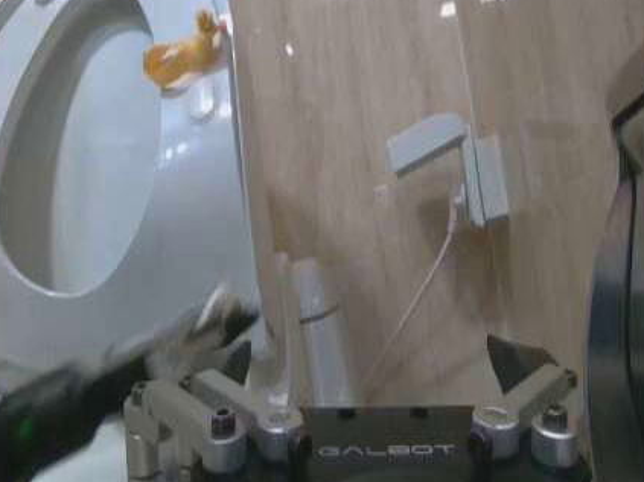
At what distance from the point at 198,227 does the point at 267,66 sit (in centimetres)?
41.0

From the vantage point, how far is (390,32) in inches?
31.41

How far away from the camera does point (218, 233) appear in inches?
19.26

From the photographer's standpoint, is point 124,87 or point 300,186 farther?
point 300,186

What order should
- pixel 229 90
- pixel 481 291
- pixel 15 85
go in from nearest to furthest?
1. pixel 229 90
2. pixel 15 85
3. pixel 481 291

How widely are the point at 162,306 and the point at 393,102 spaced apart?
0.458 metres

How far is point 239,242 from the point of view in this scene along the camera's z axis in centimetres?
48.6

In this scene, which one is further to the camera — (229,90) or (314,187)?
(314,187)

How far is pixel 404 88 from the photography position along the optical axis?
78.9 centimetres

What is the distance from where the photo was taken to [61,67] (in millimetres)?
628

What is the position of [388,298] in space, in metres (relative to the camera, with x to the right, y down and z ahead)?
(0.107, 0.068, 0.780)

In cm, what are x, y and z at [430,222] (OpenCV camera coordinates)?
(17.2, -2.2, 77.2)

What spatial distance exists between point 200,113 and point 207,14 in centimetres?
9.1

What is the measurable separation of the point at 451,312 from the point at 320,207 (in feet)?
0.797

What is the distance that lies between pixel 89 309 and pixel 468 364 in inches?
20.69

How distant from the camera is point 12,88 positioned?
604mm

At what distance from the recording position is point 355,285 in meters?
0.793

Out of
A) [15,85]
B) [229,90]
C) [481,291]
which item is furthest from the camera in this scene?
[481,291]

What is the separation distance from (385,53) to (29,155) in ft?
1.699

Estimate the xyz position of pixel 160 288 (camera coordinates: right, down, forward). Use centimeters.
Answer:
(-15.6, 3.4, 49.4)

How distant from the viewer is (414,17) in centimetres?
79.2

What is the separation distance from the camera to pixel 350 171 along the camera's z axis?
2.625ft
